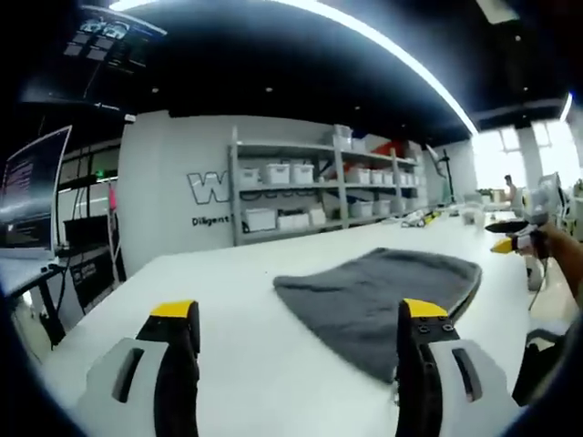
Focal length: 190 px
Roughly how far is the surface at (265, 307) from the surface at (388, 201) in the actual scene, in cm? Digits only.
359.0

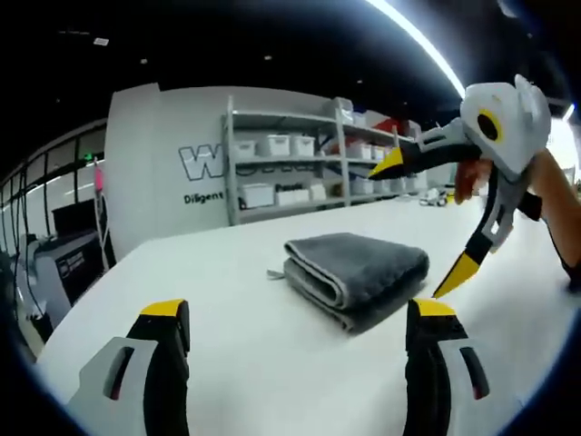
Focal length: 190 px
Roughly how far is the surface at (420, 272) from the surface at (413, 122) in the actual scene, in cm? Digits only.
593.6

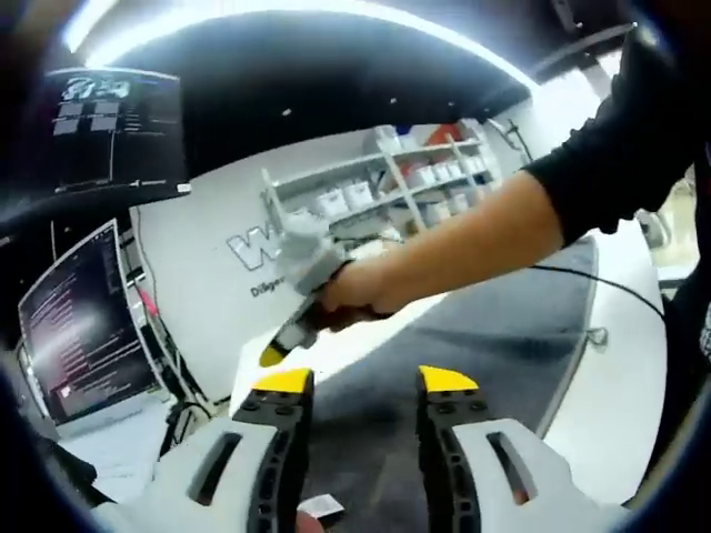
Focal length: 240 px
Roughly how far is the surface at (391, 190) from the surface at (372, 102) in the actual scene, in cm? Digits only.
137.4

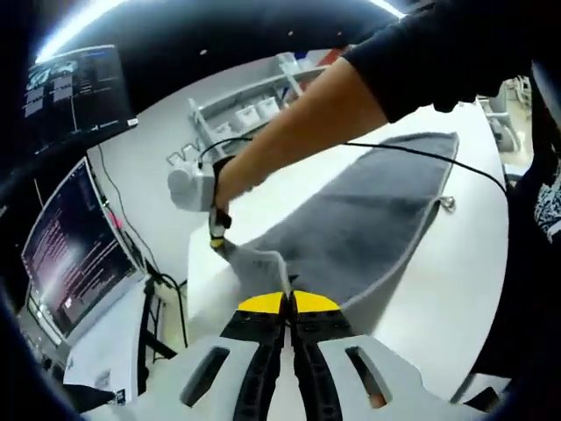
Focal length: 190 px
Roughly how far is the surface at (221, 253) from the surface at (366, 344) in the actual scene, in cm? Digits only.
35.9

